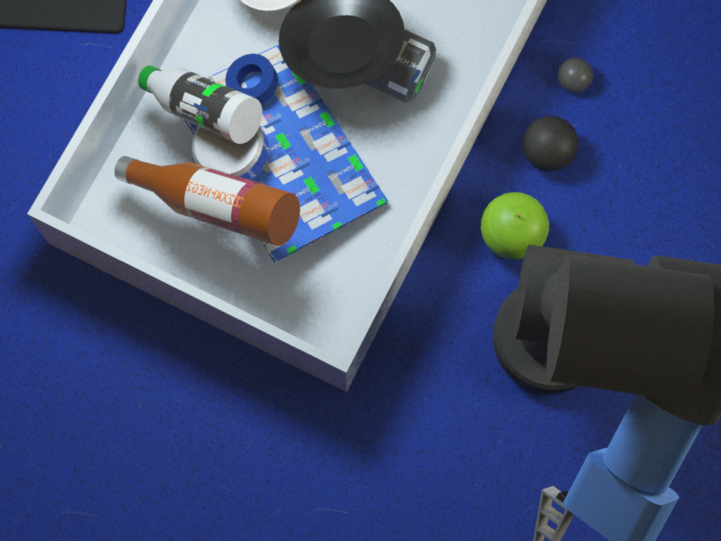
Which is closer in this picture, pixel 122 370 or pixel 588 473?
pixel 588 473

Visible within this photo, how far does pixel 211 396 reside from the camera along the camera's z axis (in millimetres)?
1682

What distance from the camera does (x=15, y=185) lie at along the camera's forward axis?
174.6 centimetres

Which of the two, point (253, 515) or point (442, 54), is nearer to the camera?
point (253, 515)

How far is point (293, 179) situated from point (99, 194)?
0.24m

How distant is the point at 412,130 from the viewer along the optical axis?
5.793 feet

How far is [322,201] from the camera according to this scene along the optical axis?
1.70 metres

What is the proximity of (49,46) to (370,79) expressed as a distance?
428mm

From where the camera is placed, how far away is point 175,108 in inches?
64.21

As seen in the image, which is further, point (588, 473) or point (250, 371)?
point (250, 371)

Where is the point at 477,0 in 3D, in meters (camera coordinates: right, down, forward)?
(0.147, -0.340, 1.811)

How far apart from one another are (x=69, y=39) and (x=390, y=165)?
0.43m

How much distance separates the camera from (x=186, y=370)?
1.69m

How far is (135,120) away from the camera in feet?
5.79

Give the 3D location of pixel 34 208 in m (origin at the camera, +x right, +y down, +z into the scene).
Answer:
(-0.366, -0.070, 1.614)

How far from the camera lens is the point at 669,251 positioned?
68.18 inches

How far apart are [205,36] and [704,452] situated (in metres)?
0.79
